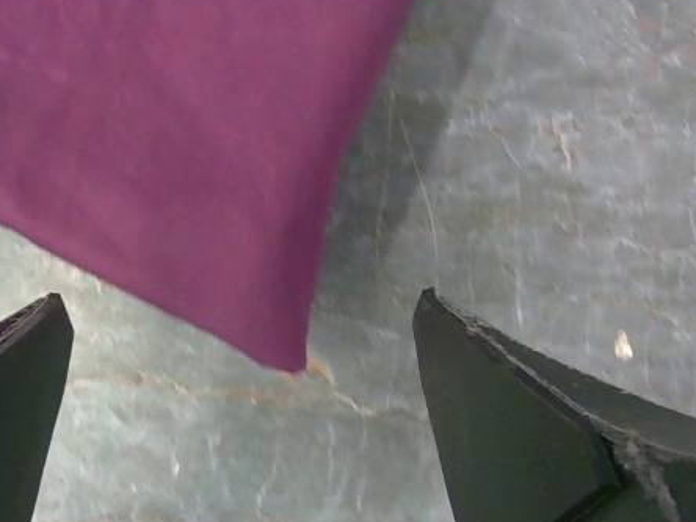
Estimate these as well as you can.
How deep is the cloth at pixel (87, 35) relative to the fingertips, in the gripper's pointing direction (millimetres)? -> around 121 millimetres
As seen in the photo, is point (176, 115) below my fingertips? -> no
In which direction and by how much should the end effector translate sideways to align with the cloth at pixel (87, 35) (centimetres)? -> left by 5.4 centimetres
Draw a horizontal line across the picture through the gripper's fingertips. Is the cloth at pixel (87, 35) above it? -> yes
